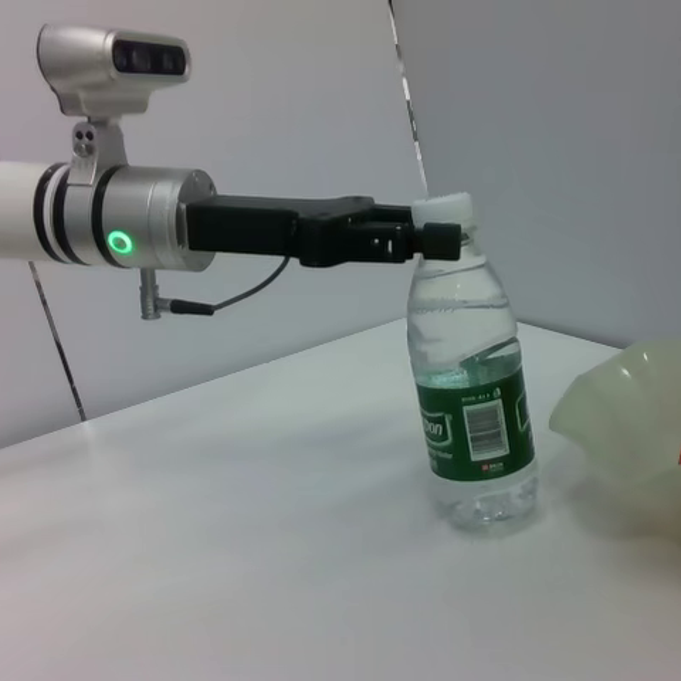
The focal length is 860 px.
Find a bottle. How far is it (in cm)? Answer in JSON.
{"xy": [463, 327], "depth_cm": 44.9}
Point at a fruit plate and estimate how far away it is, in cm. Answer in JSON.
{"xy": [629, 410], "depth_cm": 51.4}
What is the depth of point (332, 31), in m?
0.865
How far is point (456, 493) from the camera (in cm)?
48.0
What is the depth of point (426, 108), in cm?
89.4
